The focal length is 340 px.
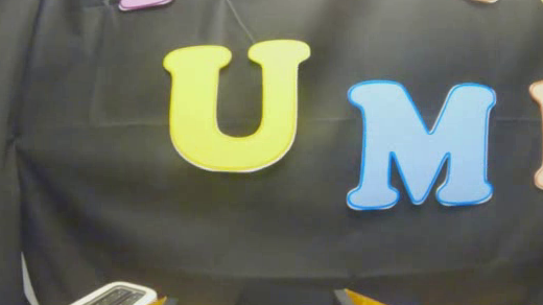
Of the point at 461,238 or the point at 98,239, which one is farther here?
the point at 98,239

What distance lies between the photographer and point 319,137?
0.726 metres

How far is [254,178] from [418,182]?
0.371 m

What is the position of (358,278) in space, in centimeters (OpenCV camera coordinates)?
(20.9, 33.4, 71.6)

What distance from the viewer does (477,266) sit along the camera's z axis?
0.669 m

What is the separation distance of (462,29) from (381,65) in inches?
9.70

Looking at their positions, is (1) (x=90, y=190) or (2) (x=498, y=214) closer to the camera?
(2) (x=498, y=214)

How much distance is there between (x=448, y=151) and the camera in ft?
2.241

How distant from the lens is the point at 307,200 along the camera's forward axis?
0.729 meters

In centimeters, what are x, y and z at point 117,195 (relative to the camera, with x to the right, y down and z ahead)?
(-39.5, 12.8, 78.9)

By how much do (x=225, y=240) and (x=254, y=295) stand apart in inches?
7.64

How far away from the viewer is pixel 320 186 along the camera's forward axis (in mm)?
725

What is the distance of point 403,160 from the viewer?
0.701 metres

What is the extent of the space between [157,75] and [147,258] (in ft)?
1.755

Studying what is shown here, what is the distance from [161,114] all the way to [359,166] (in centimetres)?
48.5

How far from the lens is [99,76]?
2.627 feet

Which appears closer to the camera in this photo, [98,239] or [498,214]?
[498,214]

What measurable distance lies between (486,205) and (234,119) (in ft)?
2.114

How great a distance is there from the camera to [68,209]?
81.2 centimetres

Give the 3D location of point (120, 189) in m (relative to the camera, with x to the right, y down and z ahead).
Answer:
(-0.384, 0.109, 0.787)

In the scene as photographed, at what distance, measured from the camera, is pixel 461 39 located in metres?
0.668
